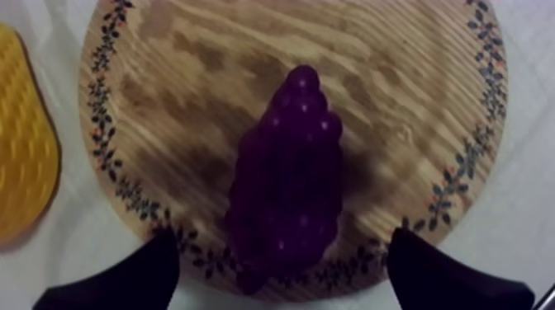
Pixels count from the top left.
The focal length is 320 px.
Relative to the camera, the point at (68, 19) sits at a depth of 209 mm.
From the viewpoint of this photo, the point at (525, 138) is 183 mm away.
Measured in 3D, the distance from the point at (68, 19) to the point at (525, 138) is 376 mm.
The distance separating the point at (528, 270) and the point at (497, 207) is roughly 74 mm.
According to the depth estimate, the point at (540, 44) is 169 mm from the camera.
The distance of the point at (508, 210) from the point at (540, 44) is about 129 mm.
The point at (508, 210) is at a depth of 188 mm.
